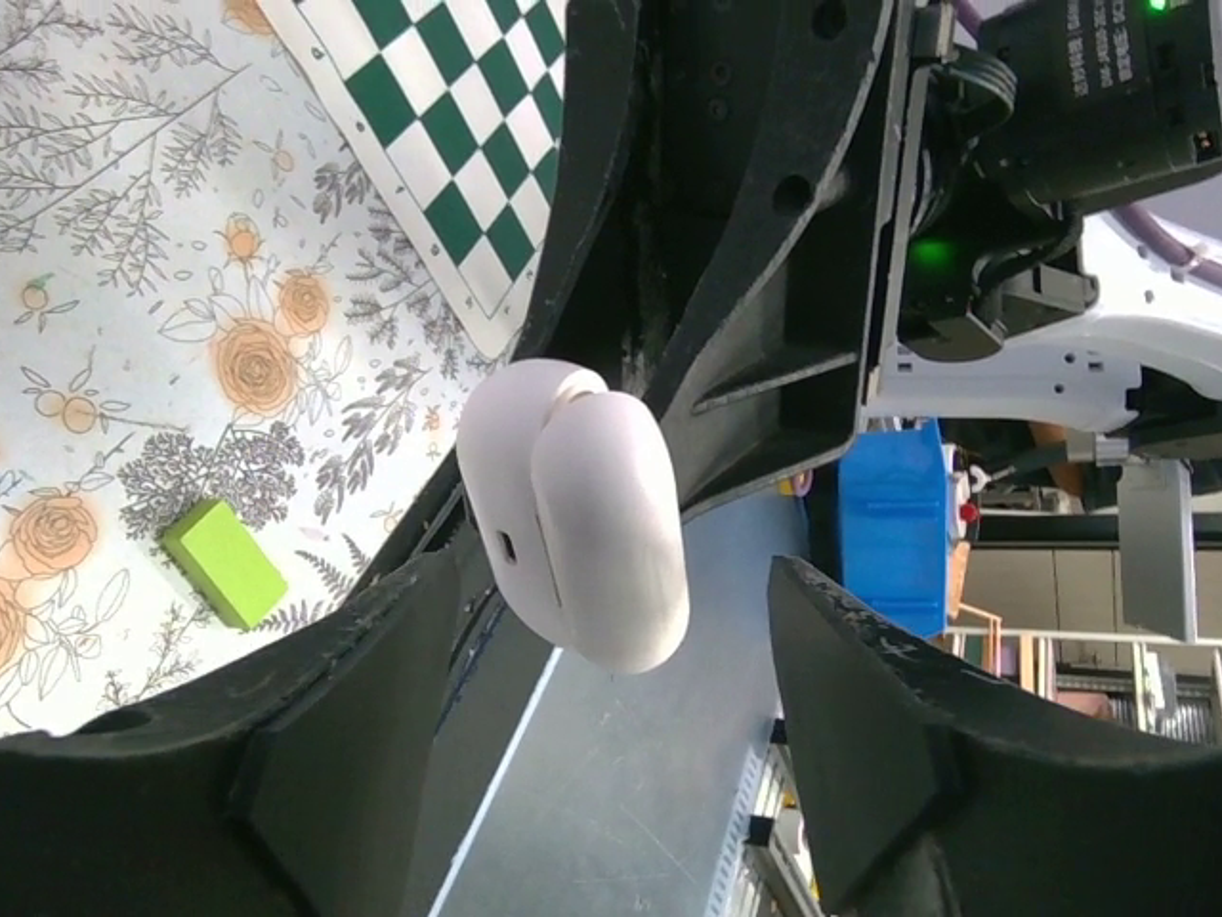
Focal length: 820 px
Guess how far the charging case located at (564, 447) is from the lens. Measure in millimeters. The charging case located at (564, 447) lies at roughly 128 mm from the camera.
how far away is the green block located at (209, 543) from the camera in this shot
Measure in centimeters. The green block located at (209, 543) appears at a camera distance of 31.8 cm.
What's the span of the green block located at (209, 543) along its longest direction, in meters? Tip to tip, the green block located at (209, 543) measures about 0.052 m.
